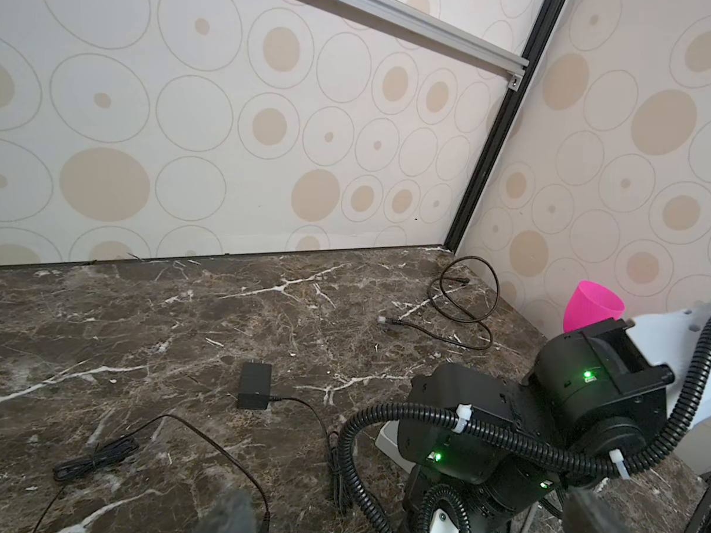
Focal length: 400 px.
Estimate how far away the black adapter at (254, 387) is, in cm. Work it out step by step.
Actual size ≈ 5.9 cm
Opposite edges: (252, 409), (257, 363)
Apparent size = sqrt((257 - 252)^2 + (409 - 363)^2) = 46 px
Distance from the camera = focal length * actual size / apparent size = 400 * 5.9 / 46 = 51.3 cm
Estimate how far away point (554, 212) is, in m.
0.89
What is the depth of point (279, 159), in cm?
70.1
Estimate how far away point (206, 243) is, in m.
0.70
